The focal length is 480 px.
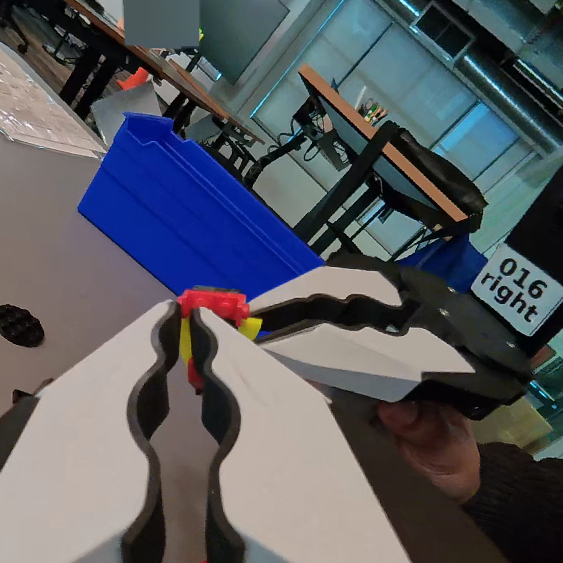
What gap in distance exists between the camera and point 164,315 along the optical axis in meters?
0.120

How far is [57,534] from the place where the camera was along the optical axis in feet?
0.196

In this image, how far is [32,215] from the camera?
38.5cm

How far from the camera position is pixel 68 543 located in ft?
0.192
